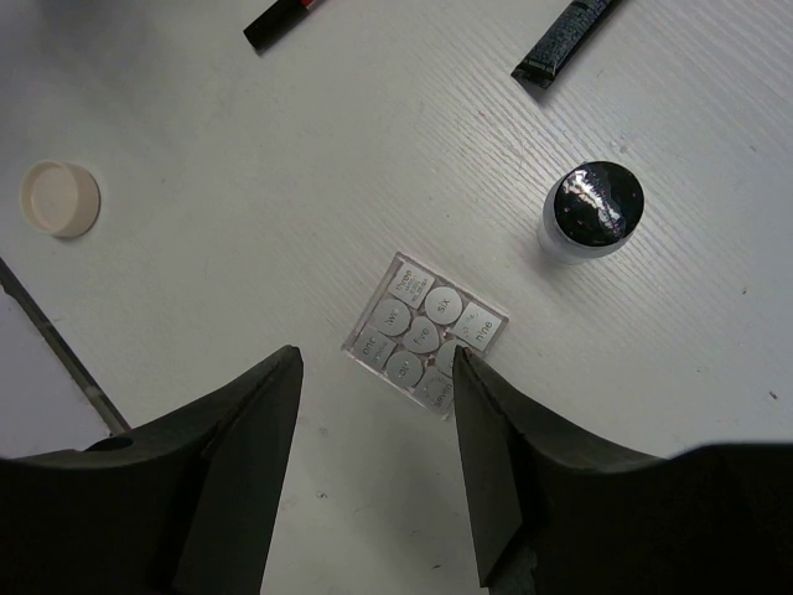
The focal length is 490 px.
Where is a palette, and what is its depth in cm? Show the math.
Position in the image: (419, 315)
Edge pixels: (391, 383), (455, 284)
Size in pixels = √((455 - 391)² + (383 - 284)²) = 118 px
Real size ≈ 6.4 cm
Distance = focal length · real size / size in pixels = 490 · 6.4 / 118 = 26.6 cm
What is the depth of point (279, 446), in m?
0.12
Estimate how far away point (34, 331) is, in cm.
33.8
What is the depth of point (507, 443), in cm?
8.0
